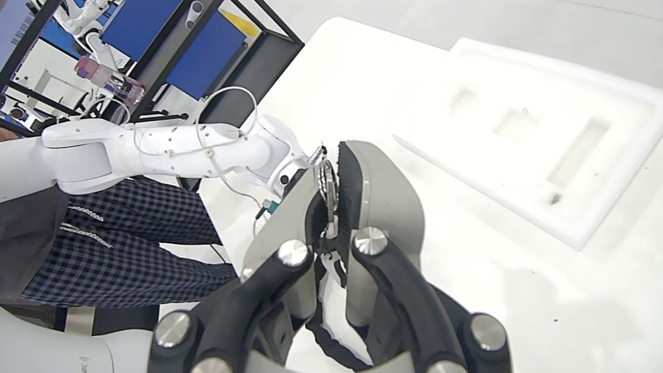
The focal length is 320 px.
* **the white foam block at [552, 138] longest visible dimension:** 30 cm
